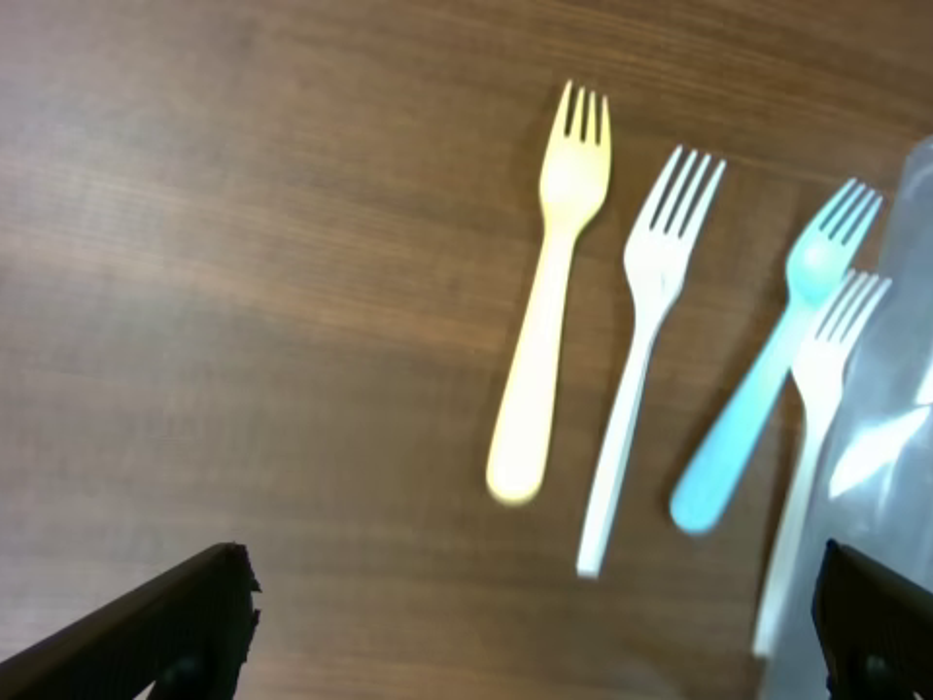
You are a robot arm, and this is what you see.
Dragging the white plastic fork at pixel (x=663, y=232) to the right in the image: away from the centre or toward the centre?
away from the centre
From the camera's angle, does the white plastic fork at pixel (x=663, y=232) head right if it's pushed at the blue plastic fork at pixel (x=829, y=244)?
yes
Which direction, right or left in the image, do you nudge the blue plastic fork at pixel (x=829, y=244) to move it nearer the yellow plastic fork at pixel (x=578, y=154)?
left
